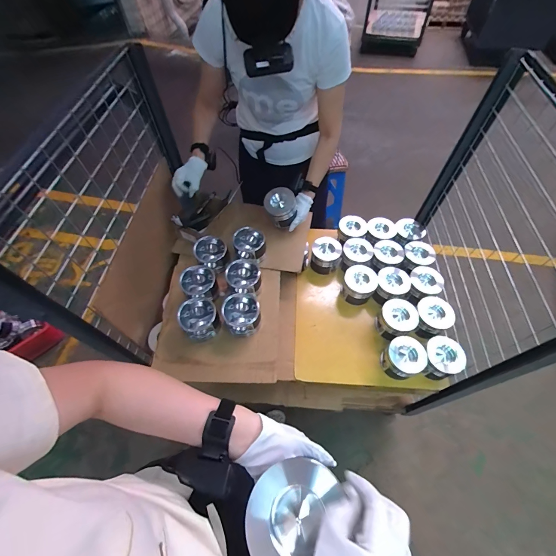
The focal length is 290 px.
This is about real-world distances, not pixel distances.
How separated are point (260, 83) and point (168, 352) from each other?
82.7 cm

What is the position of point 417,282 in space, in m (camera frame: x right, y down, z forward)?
(0.498, 0.018, 1.024)

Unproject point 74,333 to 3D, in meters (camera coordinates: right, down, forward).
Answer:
(-0.421, 0.115, 0.591)

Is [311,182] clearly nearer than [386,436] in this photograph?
Yes

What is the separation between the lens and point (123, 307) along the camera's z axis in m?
0.801

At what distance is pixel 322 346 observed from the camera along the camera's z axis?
1008 millimetres

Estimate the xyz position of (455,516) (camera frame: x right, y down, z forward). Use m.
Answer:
(0.673, 0.903, 1.083)

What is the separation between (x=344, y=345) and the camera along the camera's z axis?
3.328 feet

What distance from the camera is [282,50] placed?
600 millimetres

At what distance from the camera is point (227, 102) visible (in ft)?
3.639

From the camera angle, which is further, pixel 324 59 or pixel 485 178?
pixel 485 178

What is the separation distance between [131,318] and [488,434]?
145.2cm

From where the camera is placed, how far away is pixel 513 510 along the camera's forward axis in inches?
40.84

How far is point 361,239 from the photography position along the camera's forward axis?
1.104 m

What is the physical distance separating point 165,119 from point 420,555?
1.785m

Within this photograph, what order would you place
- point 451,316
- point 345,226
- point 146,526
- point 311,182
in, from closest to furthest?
point 146,526 → point 451,316 → point 311,182 → point 345,226

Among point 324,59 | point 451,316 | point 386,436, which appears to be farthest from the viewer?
point 386,436

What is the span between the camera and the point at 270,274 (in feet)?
3.376

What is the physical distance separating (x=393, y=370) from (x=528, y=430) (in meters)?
0.805

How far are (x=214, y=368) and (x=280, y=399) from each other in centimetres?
27.9

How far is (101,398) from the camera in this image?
1.112 feet

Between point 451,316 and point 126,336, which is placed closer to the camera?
point 126,336

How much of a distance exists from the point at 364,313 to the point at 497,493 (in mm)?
841
